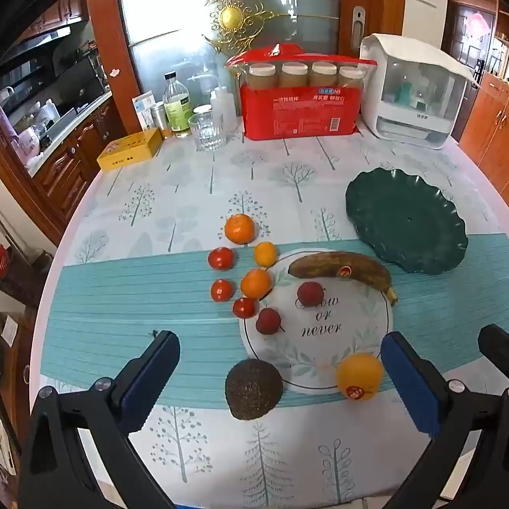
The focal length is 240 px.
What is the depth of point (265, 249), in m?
0.330
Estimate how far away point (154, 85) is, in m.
0.500
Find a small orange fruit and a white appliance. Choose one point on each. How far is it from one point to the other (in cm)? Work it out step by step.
Small orange fruit: pixel (240, 227), depth ≈ 34.6 cm
White appliance: pixel (412, 98), depth ≈ 42.6 cm
Gap in the image plane ≈ 53.9 cm
Depth gap = 42.6 − 34.6 = 8.0 cm
Distance = √(gap in the image plane² + depth gap²) = √(53.9² + 8.0²) = 54.5 cm
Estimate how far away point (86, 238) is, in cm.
39.4
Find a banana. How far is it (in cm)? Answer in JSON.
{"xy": [332, 264], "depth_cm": 31.1}
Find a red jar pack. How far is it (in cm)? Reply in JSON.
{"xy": [293, 94], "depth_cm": 42.1}
